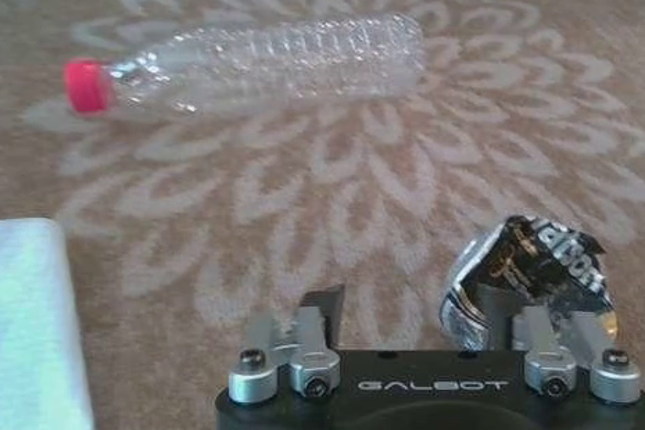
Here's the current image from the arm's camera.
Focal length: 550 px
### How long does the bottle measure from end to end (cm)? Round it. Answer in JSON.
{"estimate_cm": 24}

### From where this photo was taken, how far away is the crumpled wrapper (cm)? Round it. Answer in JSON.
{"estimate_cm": 26}

